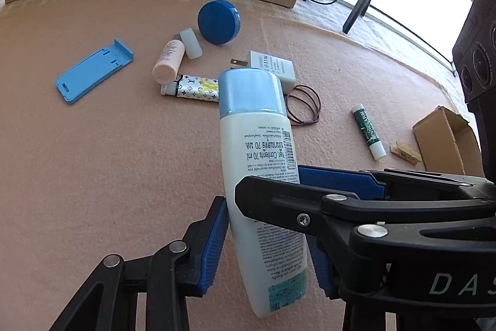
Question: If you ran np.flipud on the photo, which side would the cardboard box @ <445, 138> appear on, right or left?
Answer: right

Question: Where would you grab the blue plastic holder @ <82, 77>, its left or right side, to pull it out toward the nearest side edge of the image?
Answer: left

